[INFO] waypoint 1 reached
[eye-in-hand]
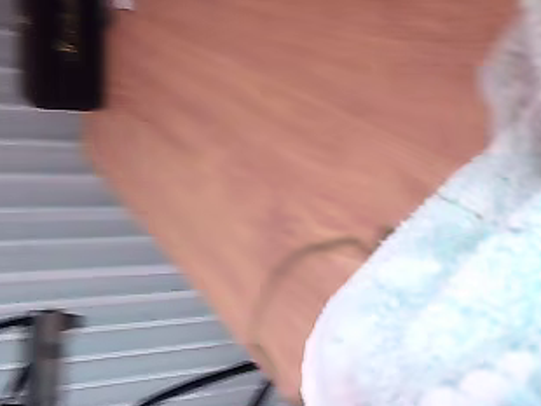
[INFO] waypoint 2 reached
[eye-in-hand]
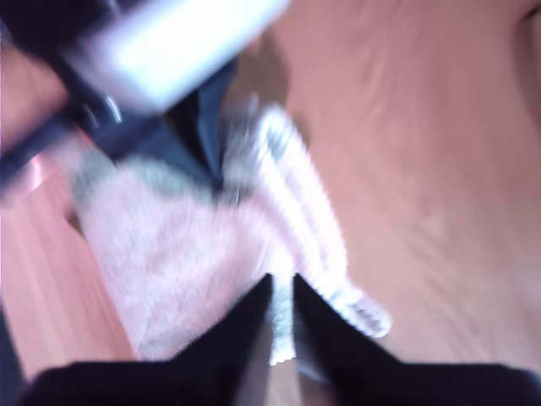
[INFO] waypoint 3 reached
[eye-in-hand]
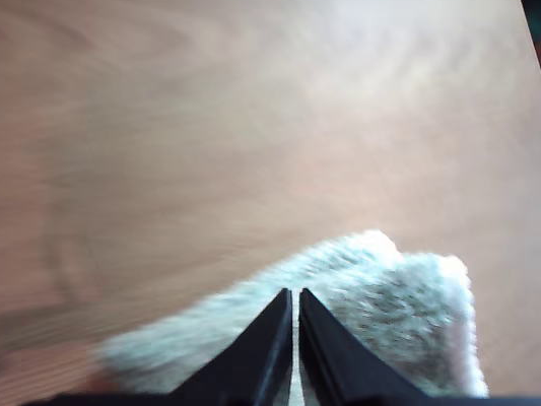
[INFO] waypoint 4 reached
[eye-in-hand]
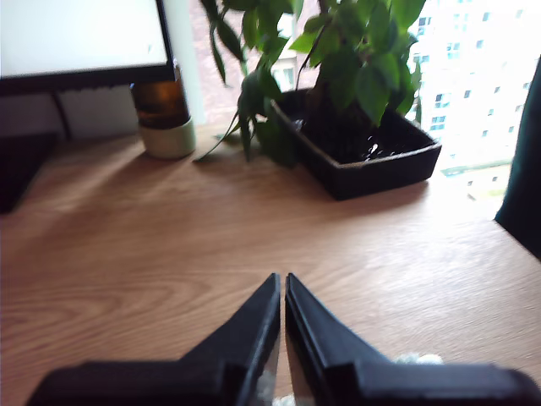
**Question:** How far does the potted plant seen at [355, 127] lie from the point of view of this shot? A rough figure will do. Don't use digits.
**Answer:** Forty centimetres

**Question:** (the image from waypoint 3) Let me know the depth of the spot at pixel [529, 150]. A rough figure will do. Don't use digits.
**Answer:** Twenty-five centimetres

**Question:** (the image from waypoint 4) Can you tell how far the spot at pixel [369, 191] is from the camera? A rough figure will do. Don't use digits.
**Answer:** Thirty-seven centimetres

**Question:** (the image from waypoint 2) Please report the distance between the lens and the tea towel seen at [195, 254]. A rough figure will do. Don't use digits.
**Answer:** Twenty-three centimetres

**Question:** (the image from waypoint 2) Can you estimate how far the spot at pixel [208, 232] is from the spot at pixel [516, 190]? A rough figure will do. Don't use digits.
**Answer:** Twenty-five centimetres

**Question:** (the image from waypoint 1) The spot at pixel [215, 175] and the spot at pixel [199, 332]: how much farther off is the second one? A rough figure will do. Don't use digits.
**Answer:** Fifty-one centimetres

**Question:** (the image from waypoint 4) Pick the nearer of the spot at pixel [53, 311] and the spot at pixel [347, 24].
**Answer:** The spot at pixel [53, 311]

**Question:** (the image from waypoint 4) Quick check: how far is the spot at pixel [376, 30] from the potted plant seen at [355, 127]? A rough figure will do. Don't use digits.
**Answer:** Nine centimetres

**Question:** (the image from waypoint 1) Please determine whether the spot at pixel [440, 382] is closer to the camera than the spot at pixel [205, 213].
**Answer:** Yes

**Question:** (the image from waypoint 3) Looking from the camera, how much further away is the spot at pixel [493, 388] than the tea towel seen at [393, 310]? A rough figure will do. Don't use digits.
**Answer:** Three centimetres

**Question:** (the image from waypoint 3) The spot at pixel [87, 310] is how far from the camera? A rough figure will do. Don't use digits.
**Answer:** Sixteen centimetres

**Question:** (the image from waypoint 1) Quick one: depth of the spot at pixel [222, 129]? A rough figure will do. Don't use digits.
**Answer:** Fifty-three centimetres

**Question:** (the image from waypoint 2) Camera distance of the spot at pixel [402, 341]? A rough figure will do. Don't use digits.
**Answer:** Twenty-seven centimetres

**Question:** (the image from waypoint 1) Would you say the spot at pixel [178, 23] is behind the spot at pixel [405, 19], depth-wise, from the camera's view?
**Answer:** Yes

